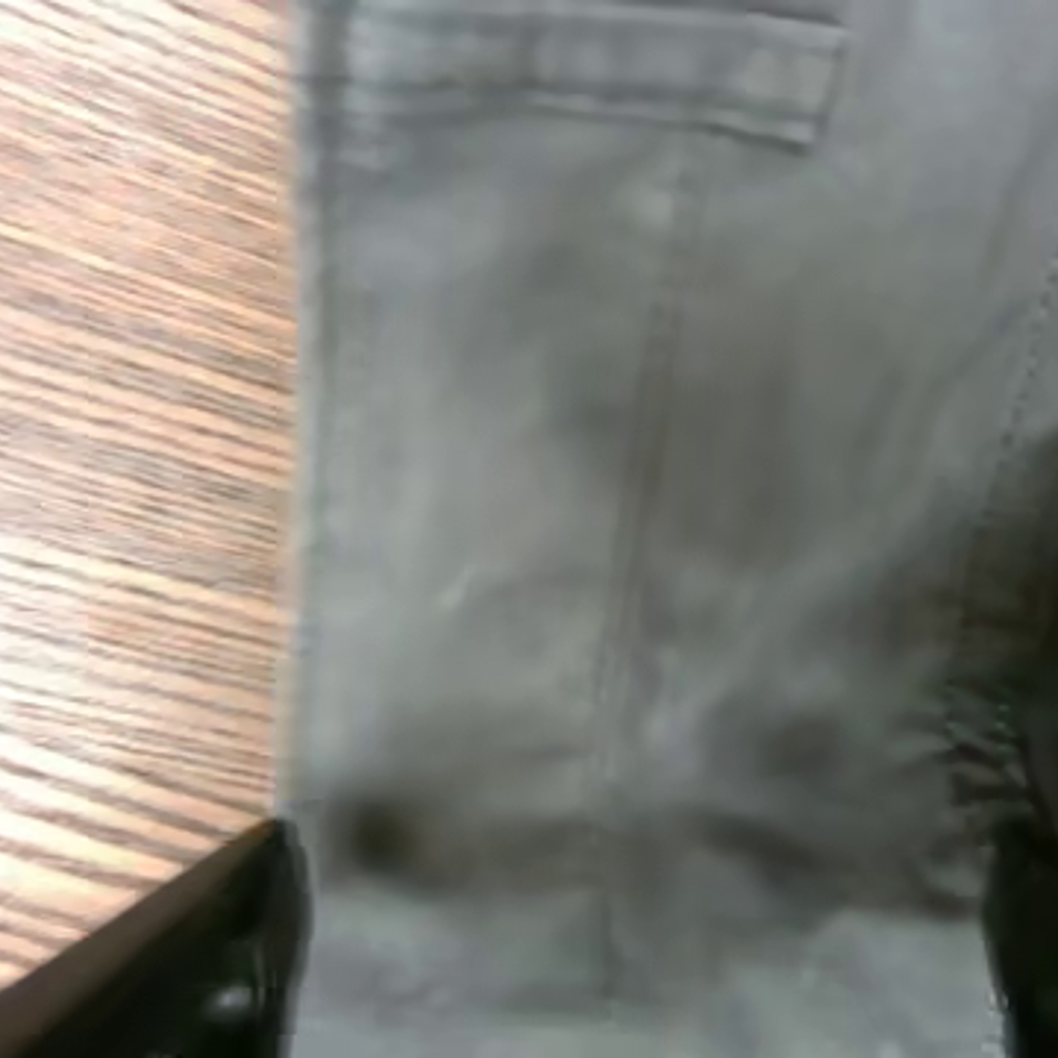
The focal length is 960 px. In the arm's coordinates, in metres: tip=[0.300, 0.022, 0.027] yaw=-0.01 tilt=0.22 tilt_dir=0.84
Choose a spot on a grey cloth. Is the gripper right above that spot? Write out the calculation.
Grey cloth: at (759, 263)
Going straight down, the gripper lands at: (611, 713)
Offset right in the picture ≈ 0.017 m
Offset up in the picture ≈ 0.058 m
Picture right, in the arm's axes = (cos(yaw), sin(yaw)) = (cos(-0.01), sin(-0.01)) = (1.000, -0.010)
Picture up, in the arm's axes = (-sin(yaw), cos(yaw)) = (0.010, 1.000)
Move = offset right × picture right + offset up × picture up = 0.017 × (1.000, -0.010) + 0.058 × (0.010, 1.000) = (0.018, 0.058) m
New position = tip + move = (0.300, 0.022) + (0.018, 0.058) = (0.318, 0.080) m
Length of the move = √(0.018² + 0.058²) = 0.061 m
Lined up (within 0.02 m)? 0.061 ≥ 0.02, so no
